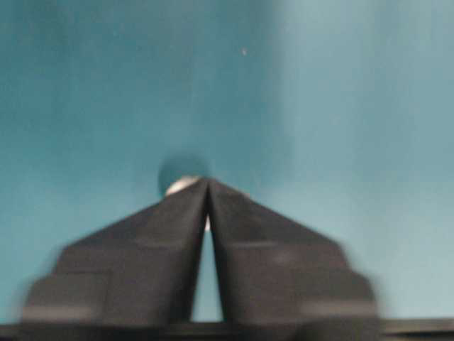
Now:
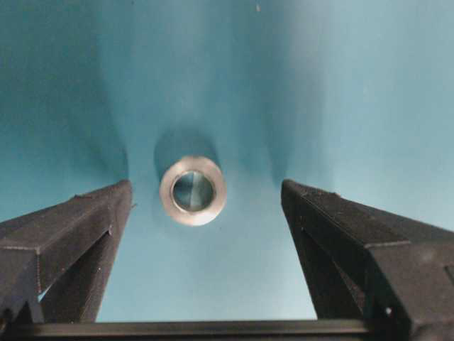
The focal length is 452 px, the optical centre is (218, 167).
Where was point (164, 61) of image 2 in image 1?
[166, 98]
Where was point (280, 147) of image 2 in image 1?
[264, 168]
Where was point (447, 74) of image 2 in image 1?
[402, 107]
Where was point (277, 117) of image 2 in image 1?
[261, 143]
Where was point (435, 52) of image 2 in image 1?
[392, 89]
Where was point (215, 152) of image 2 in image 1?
[209, 173]
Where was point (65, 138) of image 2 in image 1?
[84, 163]
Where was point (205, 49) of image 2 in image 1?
[200, 88]
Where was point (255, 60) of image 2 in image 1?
[241, 96]
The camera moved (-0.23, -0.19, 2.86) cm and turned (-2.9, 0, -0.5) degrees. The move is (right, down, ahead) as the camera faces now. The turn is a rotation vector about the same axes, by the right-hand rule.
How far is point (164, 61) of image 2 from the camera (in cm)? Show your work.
Match in image 1: (166, 98)
Lens distortion: small
With the camera's turn undone = (166, 98) rotated by (2.9, 0, 0.5) degrees = (166, 74)
Parallax in y = 74 - 61 = 13 px
Pixels from centre = 74 - 167 = -93 px
Depth = (focal length × move down - pixels from centre × move ahead) / parallax = (452 × (-0.19) - (-93) × 2.86) / 13 = (-85.88 - (-265.98)) / 13 = 180.1 / 13 = 13.9 cm
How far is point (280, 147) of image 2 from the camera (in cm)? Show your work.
Match in image 1: (264, 168)
Lens distortion: small
With the camera's turn undone = (264, 168) rotated by (2.9, 0, 0.5) degrees = (264, 146)
Parallax in x = 264 - 280 = -16 px
Pixels from centre = 264 - 218 = 46 px
Depth = (focal length × move right - pixels from centre × move ahead) / parallax = (452 × (-0.23) - 46 × 2.86) / (-16) = (-103.96 - 131.56) / (-16) = -235.52 / (-16) = 14.7 cm
